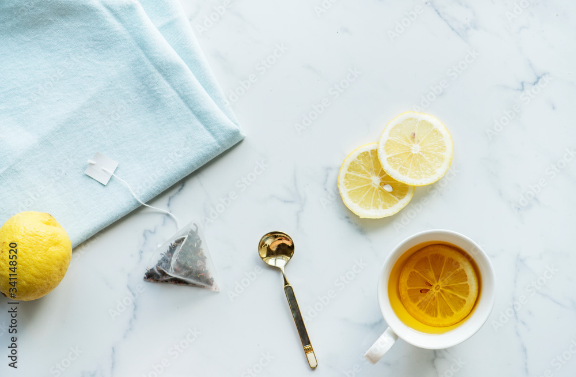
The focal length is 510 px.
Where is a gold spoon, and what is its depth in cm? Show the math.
Position in the image: (280, 258)
Edge pixels: (271, 232), (313, 368)
Size in pixels = sqrt((313 - 271)^2 + (368 - 232)^2) = 142 px
Real size ≈ 11.2 cm
Depth = focal length * real size / size in pixels = 510 * 11.2 / 142 = 40.2 cm
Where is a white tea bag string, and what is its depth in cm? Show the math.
Position in the image: (132, 192)
Edge pixels: (88, 159), (179, 225)
Size in pixels = sqrt((179 - 88)^2 + (225 - 159)^2) = 112 px
Real size ≈ 8.7 cm
Depth = focal length * real size / size in pixels = 510 * 8.7 / 112 = 39.6 cm
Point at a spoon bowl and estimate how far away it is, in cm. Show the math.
Position in the image: (276, 249)
Edge pixels: (268, 233), (285, 266)
Size in pixels = sqrt((285 - 268)^2 + (266 - 233)^2) = 37 px
Real size ≈ 2.9 cm
Depth = focal length * real size / size in pixels = 510 * 2.9 / 37 = 40.0 cm
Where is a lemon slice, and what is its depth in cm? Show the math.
Position in the image: (438, 286)
Edge pixels: (425, 247), (451, 324)
Size in pixels = sqrt((451 - 425)^2 + (324 - 247)^2) = 81 px
Real size ≈ 5.8 cm
Depth = focal length * real size / size in pixels = 510 * 5.8 / 81 = 36.5 cm
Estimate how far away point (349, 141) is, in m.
0.410
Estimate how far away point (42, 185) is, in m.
0.391
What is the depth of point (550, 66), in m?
0.412
